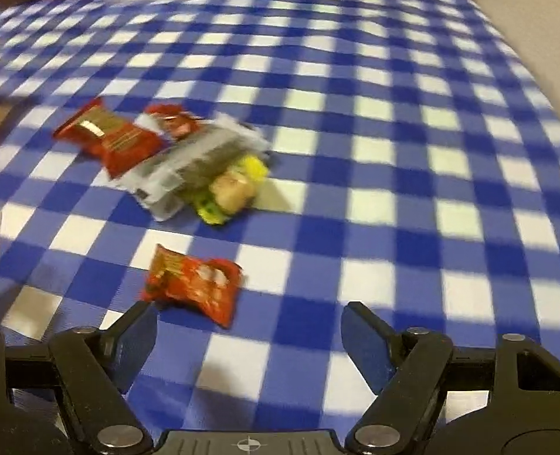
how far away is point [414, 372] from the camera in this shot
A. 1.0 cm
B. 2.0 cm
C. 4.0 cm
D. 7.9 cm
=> D. 7.9 cm
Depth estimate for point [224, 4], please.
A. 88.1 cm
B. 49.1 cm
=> B. 49.1 cm
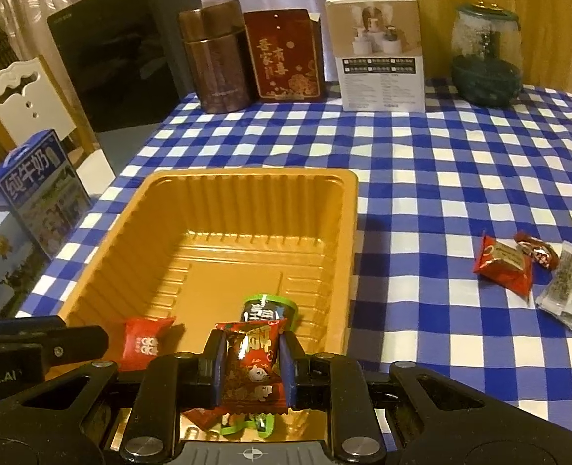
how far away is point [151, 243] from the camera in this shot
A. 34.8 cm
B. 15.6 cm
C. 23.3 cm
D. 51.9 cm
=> A. 34.8 cm
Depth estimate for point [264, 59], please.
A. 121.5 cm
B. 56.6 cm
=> B. 56.6 cm
